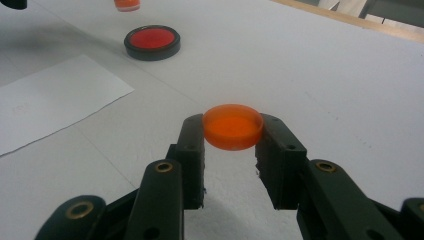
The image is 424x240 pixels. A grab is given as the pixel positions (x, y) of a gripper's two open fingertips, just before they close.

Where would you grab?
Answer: [[116, 49], [188, 41]]

